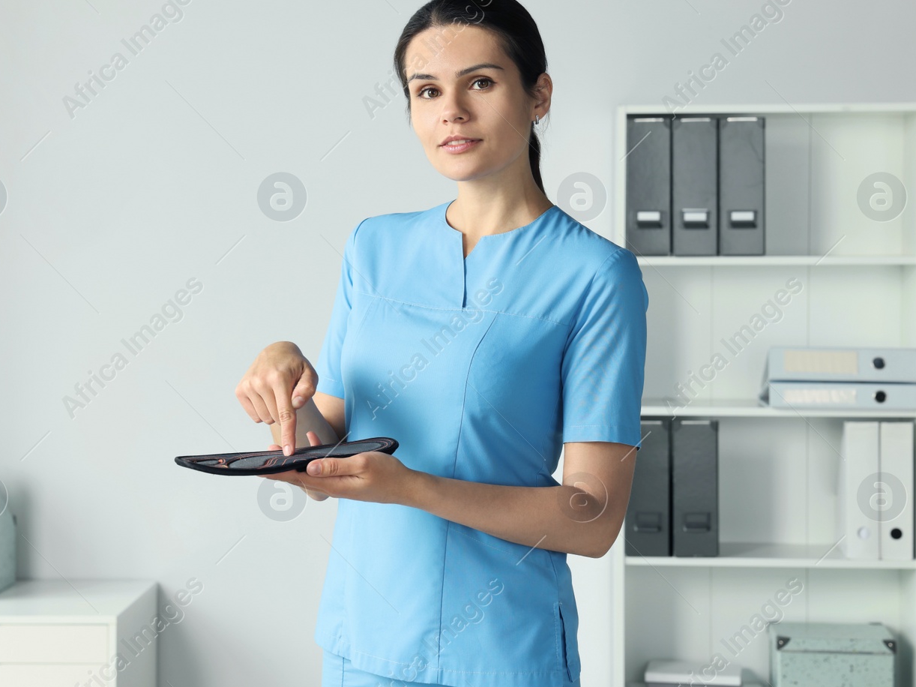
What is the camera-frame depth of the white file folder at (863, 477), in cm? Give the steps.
Opposite edges: (860, 421), (860, 560)
Physical size parallel to the image plane: about 33.2 cm
Size in the image = 560 - 421 = 139 px
Focal length: about 920 px
Depth = focal length * physical size / size in the image = 920 * 33.2 / 139 = 219.7 cm
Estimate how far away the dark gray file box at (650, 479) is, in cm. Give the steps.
Opposite edges: (647, 419), (647, 556)
Physical size parallel to the image plane: about 32.9 cm
Size in the image = 556 - 419 = 137 px
Depth = focal length * physical size / size in the image = 920 * 32.9 / 137 = 220.9 cm
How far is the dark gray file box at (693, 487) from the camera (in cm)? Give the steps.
Opposite edges: (695, 419), (695, 556)
Physical size parallel to the image plane: about 32.8 cm
Size in the image = 556 - 419 = 137 px
Depth = focal length * physical size / size in the image = 920 * 32.8 / 137 = 220.3 cm
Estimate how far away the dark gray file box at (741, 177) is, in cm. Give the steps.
Opposite edges: (742, 116), (741, 255)
Physical size parallel to the image plane: about 33.4 cm
Size in the image = sqrt((742 - 741)^2 + (255 - 116)^2) = 139 px
Depth = focal length * physical size / size in the image = 920 * 33.4 / 139 = 221.1 cm
